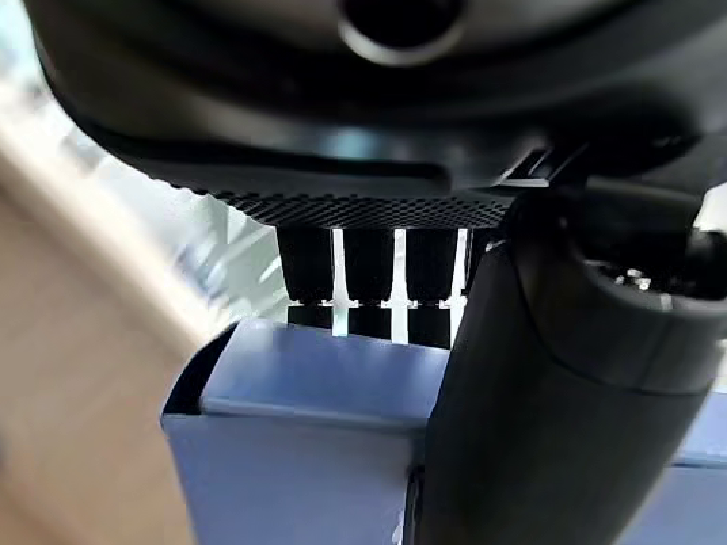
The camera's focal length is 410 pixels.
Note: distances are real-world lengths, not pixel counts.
Between the spot at 308,292 and the spot at 328,448, the distance is 2.5 inches.
The vector from the spot at 604,458 to the spot at 486,427 has a length of 0.8 inches.
In the real scene, the spot at 560,456 and the spot at 488,401 are separated by 0.6 inches, point to point.
The distance between the lens and the spot at 486,427 is 2.8 inches.
From the camera, the spot at 328,448 is more distant than the spot at 488,401 by 1.3 inches.
The distance from the camera to the spot at 598,532 is 2.8 inches.
Between the spot at 308,292 and the spot at 560,456, the one lying at greater depth is the spot at 308,292.
